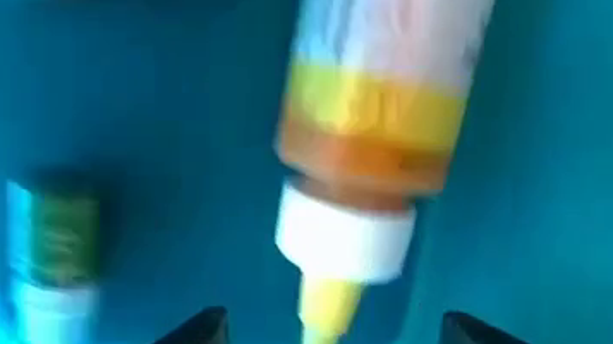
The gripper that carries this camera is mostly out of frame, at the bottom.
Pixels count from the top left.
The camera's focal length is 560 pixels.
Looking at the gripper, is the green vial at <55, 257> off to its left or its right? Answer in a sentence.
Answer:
For alignment with the green vial at <55, 257>, the direction of travel is left.
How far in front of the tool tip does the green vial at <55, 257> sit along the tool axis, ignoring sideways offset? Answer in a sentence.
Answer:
Only counting the approach direction, the green vial at <55, 257> is forward of the fingertip plane by 12 millimeters.
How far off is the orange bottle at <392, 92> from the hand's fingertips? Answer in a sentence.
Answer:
Measured at the fingertips, my distance to the orange bottle at <392, 92> is 48 millimeters.
